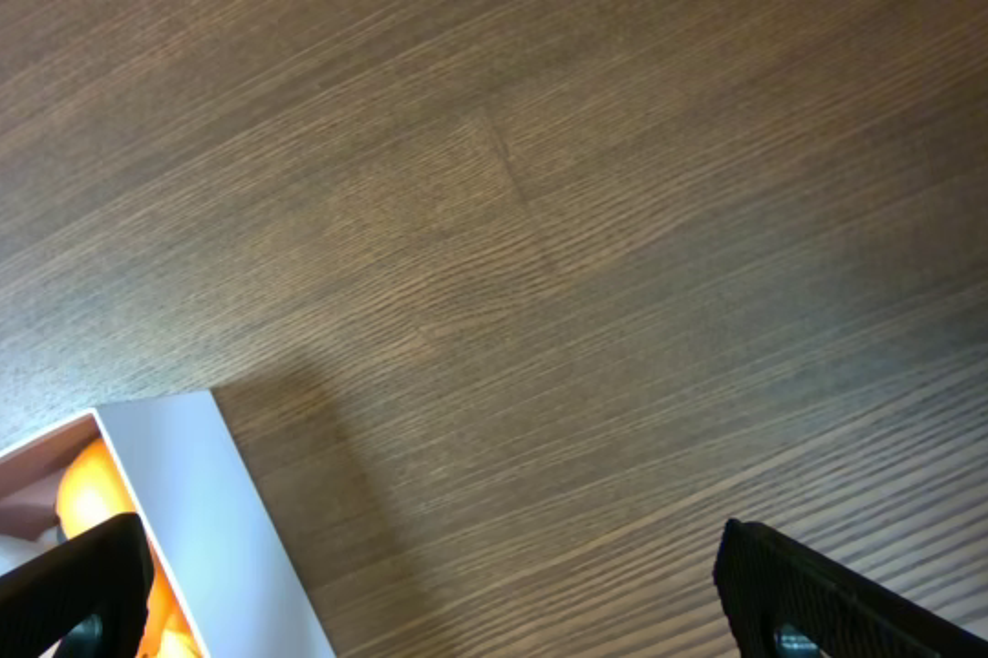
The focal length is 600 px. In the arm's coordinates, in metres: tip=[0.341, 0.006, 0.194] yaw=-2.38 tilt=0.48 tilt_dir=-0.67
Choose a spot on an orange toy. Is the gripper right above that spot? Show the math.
Orange toy: at (94, 499)
Going straight down, the gripper lands at: (480, 415)
Gap right in the picture ≈ -0.163 m
Gap up in the picture ≈ -0.032 m
Picture right, in the arm's axes = (cos(yaw), sin(yaw)) = (cos(-2.38), sin(-2.38)) = (-0.724, -0.690)
Picture up, in the arm's axes = (-sin(yaw), cos(yaw)) = (0.690, -0.724)
Move = gap right × picture right + gap up × picture up = -0.163 × (-0.724, -0.690) + (-0.032) × (0.690, -0.724) = (0.096, 0.136) m
New position = tip + move = (0.341, 0.006) + (0.096, 0.136) = (0.437, 0.142) m
Distance to move = √(0.096² + 0.136²) = 0.166 m
Lined up (within 0.02 m)? 0.166 ≥ 0.02, so no
